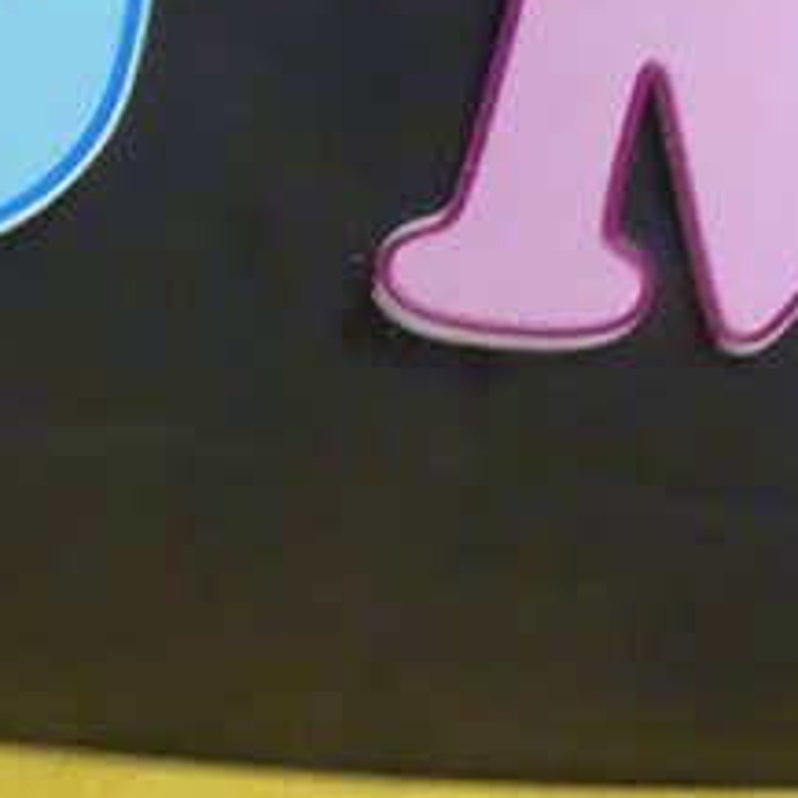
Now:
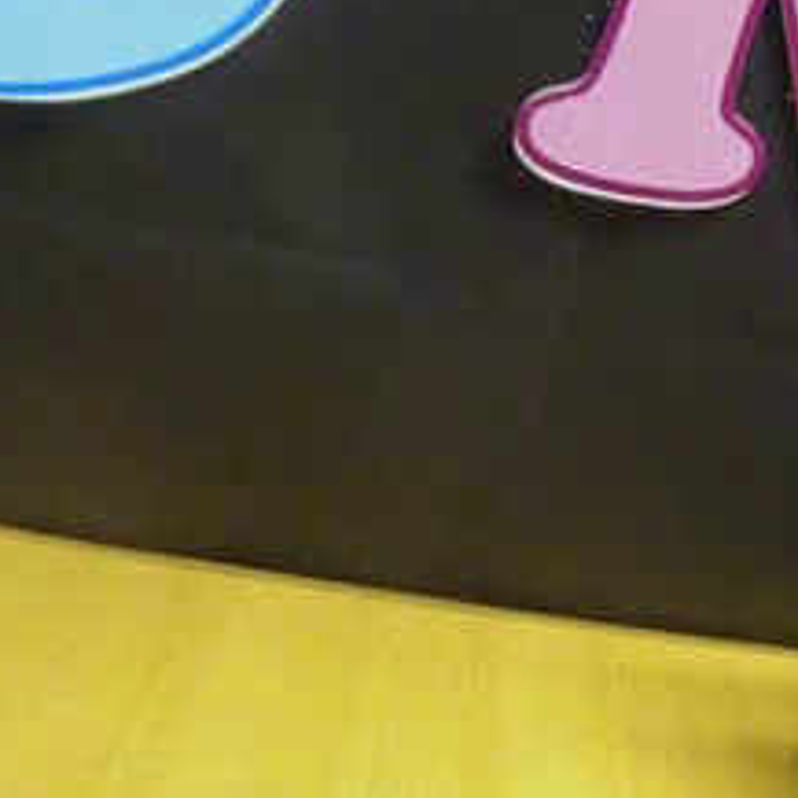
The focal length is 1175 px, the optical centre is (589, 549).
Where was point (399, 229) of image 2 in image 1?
[256, 387]
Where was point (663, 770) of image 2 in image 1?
out of view
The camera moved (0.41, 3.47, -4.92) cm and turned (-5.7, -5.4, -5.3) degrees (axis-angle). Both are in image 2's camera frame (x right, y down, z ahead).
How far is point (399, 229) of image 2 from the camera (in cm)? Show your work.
Match in image 1: (256, 387)
Lens distortion: too large to triangulate
Depth by eye ~ 53.8 cm
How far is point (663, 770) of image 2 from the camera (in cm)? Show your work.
Match in image 1: out of view, so can't triangulate
Depth by eye ~ 63.6 cm
